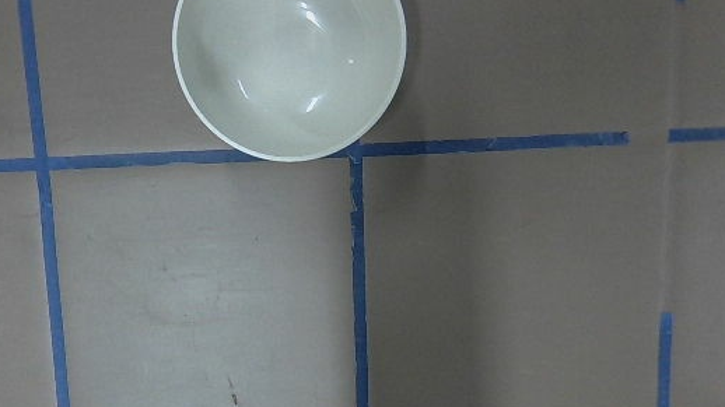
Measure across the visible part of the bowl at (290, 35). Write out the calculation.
Physical size ≈ 15.2 cm
Edges: (172, 40), (405, 40)
Size in the image = 405 - 172 = 233 px
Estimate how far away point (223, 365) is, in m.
0.52
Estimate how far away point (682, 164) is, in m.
0.49
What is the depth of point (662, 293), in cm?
50.6
